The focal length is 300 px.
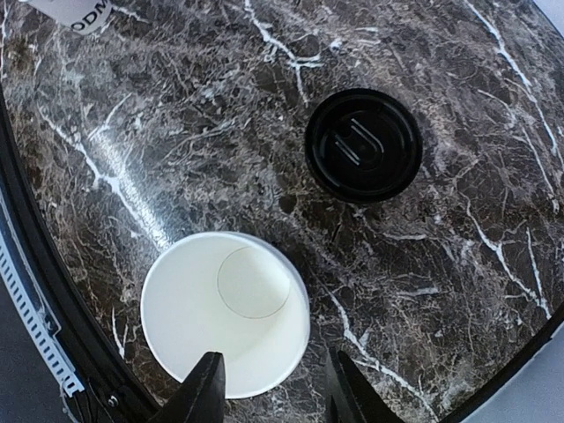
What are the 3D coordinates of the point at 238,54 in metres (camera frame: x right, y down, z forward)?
(-0.036, -0.159, 0.276)

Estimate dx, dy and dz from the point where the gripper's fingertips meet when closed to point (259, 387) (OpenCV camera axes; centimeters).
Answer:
(-0.8, 3.7, 4.3)

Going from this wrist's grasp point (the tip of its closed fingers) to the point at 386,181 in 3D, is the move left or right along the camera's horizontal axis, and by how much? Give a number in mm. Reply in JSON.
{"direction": "right", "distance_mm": 83}

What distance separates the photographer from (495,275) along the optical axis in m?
0.24

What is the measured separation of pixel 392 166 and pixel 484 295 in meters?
0.17

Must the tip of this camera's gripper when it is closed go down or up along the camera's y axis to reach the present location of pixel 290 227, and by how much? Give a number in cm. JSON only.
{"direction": "up", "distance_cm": 3.8}

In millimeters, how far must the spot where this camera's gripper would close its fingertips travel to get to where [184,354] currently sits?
83

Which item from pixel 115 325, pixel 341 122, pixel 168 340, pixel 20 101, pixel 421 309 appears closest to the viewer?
pixel 168 340

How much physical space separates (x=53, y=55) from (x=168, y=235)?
31.8 centimetres

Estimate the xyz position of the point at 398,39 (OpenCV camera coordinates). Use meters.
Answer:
(0.130, -0.180, 0.262)

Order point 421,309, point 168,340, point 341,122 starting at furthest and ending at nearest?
point 421,309 > point 341,122 > point 168,340

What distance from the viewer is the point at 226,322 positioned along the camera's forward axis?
0.22 meters

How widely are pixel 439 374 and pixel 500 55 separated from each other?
35.9 cm

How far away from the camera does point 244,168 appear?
0.27 m

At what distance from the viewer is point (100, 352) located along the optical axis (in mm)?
276

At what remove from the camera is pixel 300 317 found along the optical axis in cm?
13.9

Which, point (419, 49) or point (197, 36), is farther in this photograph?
point (197, 36)

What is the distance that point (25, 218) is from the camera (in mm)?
293

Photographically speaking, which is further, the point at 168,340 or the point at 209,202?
the point at 209,202

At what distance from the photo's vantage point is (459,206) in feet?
0.82

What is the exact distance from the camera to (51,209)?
0.948ft

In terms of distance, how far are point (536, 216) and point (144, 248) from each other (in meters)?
0.41

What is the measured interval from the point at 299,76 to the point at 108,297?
296mm

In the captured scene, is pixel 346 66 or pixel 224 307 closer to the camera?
pixel 224 307

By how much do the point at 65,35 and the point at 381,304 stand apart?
0.51m

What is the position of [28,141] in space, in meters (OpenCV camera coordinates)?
(-0.321, -0.093, 0.298)

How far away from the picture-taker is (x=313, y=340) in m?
0.26
